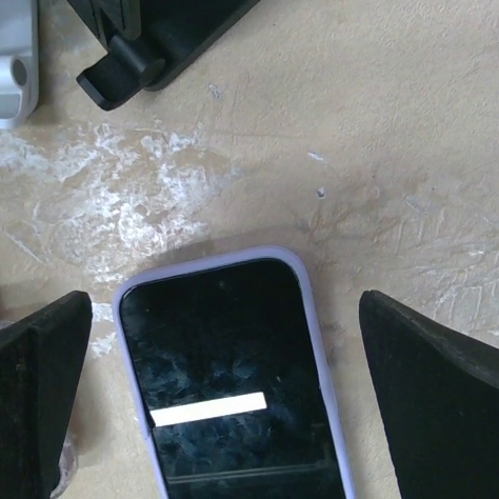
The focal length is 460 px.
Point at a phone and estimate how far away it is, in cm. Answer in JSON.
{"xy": [216, 319], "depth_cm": 17.0}
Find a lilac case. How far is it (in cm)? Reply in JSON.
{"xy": [265, 252], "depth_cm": 16.6}
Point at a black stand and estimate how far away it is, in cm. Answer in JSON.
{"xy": [157, 30], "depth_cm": 15.9}
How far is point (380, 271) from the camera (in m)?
0.169
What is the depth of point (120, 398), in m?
0.193
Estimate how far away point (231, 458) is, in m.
0.177
